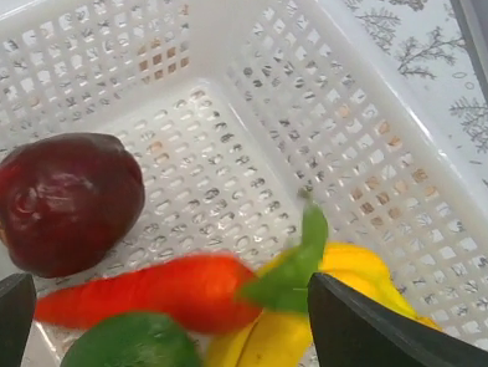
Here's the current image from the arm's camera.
Query: From the camera's view, which way would the red apple have to be slid to move it toward the gripper, right or left?
Result: Right.
Query: With columns numbered from the right edge, is the column shift that would bring the red apple to the centre negative or positive?
Result: Negative.
